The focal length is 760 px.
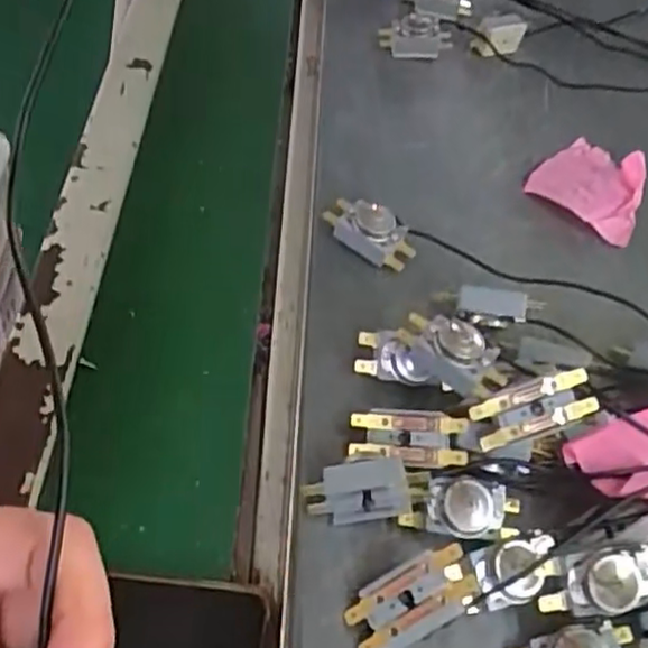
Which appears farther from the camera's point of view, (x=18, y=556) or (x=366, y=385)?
(x=366, y=385)

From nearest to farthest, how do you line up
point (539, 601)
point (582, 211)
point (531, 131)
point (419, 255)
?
point (539, 601) < point (419, 255) < point (582, 211) < point (531, 131)

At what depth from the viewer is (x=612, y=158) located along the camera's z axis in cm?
58.8

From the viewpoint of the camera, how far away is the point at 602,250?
1.716 feet

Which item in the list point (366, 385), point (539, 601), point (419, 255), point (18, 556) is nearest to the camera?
point (18, 556)

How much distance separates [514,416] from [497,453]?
20 mm

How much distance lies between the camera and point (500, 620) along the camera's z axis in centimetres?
35.0

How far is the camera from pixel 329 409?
404 millimetres

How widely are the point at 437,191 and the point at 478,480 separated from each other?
0.230 m

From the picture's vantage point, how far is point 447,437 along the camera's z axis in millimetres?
375

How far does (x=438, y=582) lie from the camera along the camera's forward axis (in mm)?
333

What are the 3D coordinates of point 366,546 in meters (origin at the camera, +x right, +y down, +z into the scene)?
(0.020, 0.106, 0.366)

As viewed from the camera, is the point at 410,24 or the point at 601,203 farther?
the point at 410,24

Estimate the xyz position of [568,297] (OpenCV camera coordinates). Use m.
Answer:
(0.142, -0.015, 0.439)

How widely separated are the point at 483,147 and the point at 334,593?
355 mm

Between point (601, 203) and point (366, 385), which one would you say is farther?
point (601, 203)

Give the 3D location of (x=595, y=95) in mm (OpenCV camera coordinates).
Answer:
(231, -194, 636)

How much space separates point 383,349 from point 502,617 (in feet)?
0.469

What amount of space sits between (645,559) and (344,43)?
508mm

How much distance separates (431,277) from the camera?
0.465 meters

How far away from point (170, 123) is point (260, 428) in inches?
9.21

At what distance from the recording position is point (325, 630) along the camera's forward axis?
1.109 feet

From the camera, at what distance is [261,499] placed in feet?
1.324
